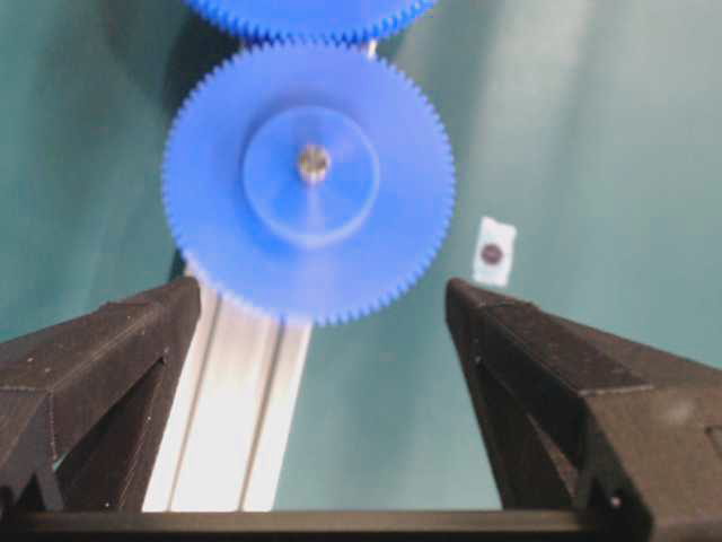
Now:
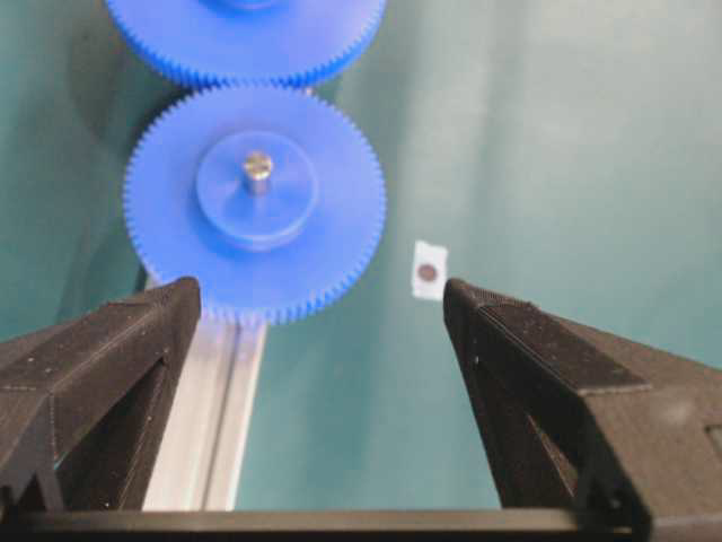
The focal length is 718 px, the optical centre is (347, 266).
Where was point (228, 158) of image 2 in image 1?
[279, 141]
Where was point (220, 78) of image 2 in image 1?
[273, 33]
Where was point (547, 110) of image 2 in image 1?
[645, 63]
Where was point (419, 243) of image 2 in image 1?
[485, 220]
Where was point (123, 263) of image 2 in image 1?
[163, 232]
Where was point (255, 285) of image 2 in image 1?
[305, 286]
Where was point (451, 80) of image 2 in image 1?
[537, 23]
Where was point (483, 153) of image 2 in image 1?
[566, 114]
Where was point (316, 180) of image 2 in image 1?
[378, 168]
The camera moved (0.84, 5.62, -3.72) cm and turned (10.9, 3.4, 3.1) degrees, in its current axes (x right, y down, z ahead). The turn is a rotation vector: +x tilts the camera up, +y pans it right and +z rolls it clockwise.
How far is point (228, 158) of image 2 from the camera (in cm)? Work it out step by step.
In image 1: (279, 141)
Lens distortion: small
Without the rotation = (279, 141) rotated by (-10.9, -3.4, -3.1) degrees = (234, 283)
Disparity in y = 283 - 158 = 125 px
Pixels from centre = 283 - 266 = 17 px
Depth = (focal length * move down - pixels from centre * move ahead) / disparity = (718 * 5.62 - 17 * (-3.72)) / 125 = (4035.16 - (-63.24)) / 125 = 4098.4 / 125 = 32.8 cm
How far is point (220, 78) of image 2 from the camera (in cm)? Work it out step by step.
In image 1: (273, 33)
Lens distortion: small
Without the rotation = (273, 33) rotated by (-10.9, -3.4, -3.1) degrees = (225, 181)
Disparity in y = 181 - 78 = 103 px
Pixels from centre = 181 - 266 = -85 px
Depth = (focal length * move down - pixels from centre * move ahead) / disparity = (718 * 5.62 - (-85) * (-3.72)) / 103 = (4035.16 - 316.2) / 103 = 3718.96 / 103 = 36.1 cm
